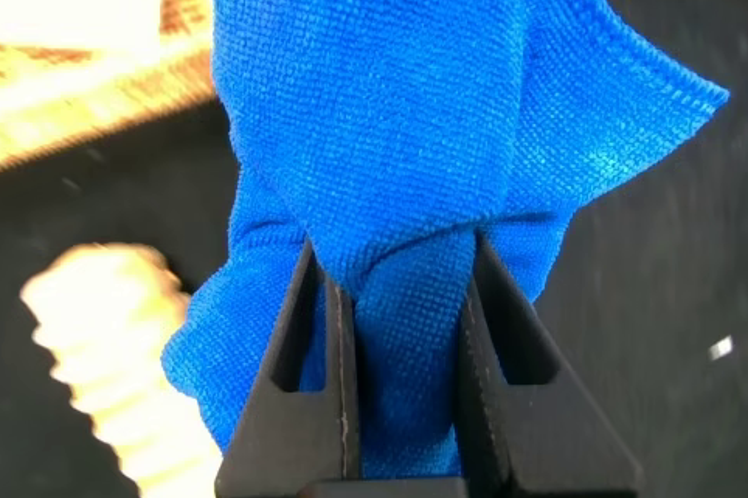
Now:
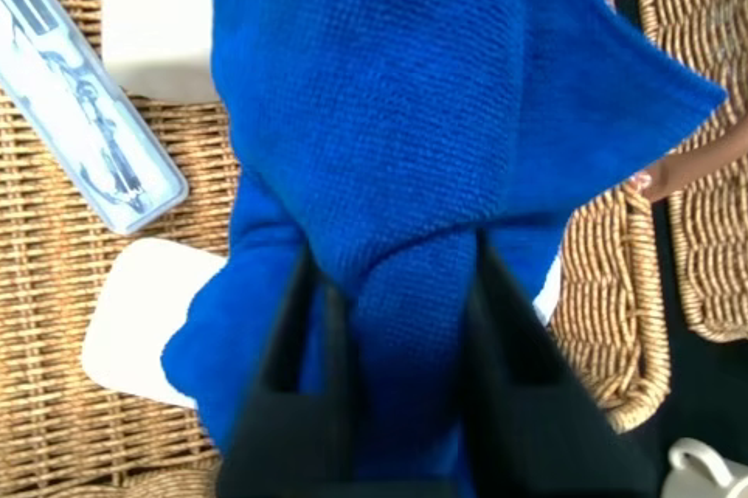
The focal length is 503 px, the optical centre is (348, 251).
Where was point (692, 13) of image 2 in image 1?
out of view
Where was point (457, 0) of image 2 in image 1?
moved
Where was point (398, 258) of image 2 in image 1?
moved
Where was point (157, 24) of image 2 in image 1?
out of view
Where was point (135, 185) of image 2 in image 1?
out of view
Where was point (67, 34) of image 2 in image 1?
out of view
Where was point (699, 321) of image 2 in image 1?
out of view
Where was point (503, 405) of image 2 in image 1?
on the gripper
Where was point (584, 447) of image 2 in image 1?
on the gripper
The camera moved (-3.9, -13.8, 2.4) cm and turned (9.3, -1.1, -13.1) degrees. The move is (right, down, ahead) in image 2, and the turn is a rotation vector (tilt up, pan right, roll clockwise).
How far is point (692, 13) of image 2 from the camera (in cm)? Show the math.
Same point in image 1: out of view, so can't triangulate
Estimated depth ~ 26.3 cm
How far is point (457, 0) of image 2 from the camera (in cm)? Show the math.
Same point in image 1: it moved, so can't triangulate
Estimated depth ~ 7.7 cm
